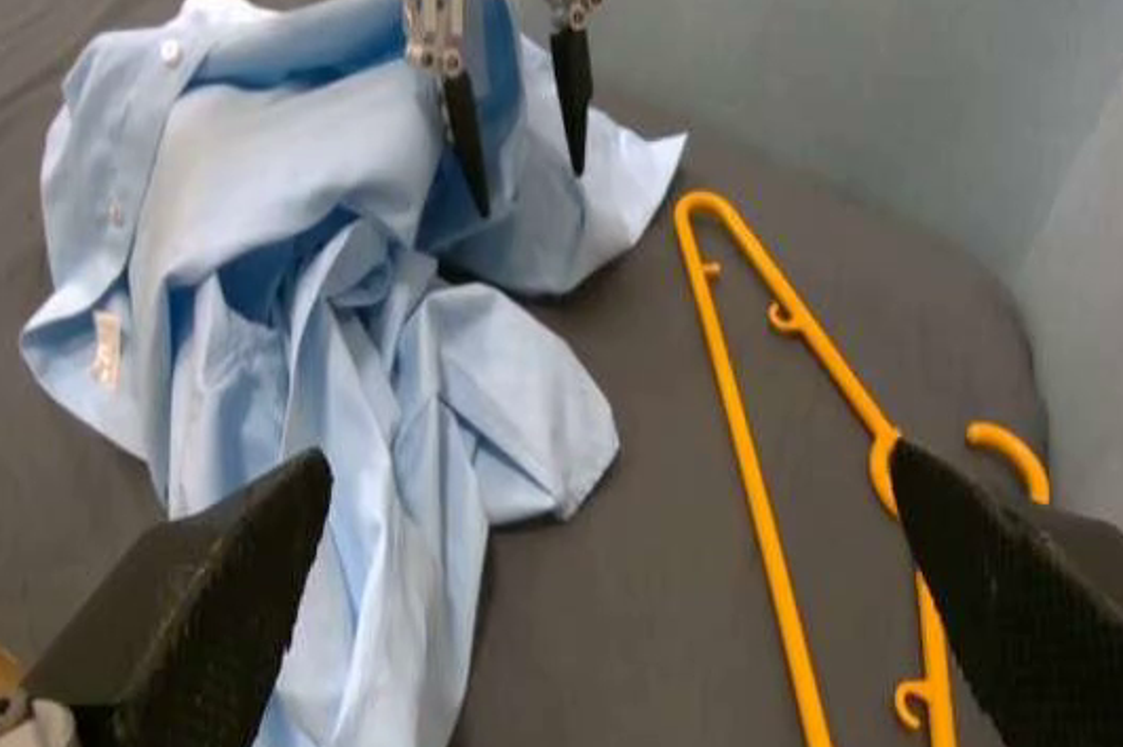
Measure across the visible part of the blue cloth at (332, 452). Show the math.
True size ≈ 31.2 cm
Edges: (49, 391), (577, 506)
Apparent size = √((577 − 49)² + (506 − 391)²) = 540 px
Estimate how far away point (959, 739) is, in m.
0.34
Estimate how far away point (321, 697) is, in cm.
25.5
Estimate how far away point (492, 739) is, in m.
0.32
